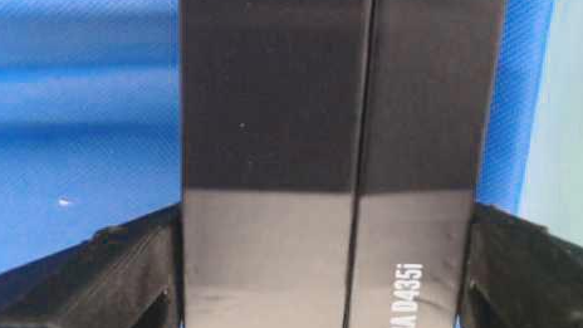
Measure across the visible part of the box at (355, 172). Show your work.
Physical size ≈ 5.1 cm
Edges: (182, 172), (478, 172)
Size in the image = 478 - 182 = 296 px
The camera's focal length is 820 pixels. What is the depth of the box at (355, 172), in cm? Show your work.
Depth = focal length · physical size / size in the image = 820 · 5.1 / 296 = 14.1 cm
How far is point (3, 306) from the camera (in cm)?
10.0
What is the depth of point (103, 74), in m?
0.23
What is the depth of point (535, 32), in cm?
21.6
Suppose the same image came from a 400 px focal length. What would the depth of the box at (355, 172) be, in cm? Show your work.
Depth = focal length · physical size / size in the image = 400 · 5.1 / 296 = 6.9 cm
